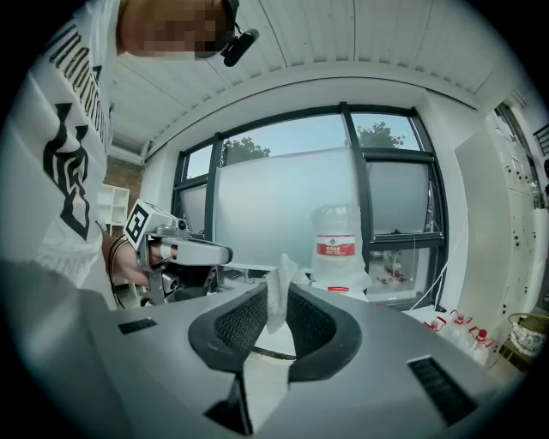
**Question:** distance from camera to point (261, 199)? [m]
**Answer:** 1.39 m.

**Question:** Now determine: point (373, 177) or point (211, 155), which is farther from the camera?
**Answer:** Point (211, 155).

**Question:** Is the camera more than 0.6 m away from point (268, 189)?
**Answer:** Yes.

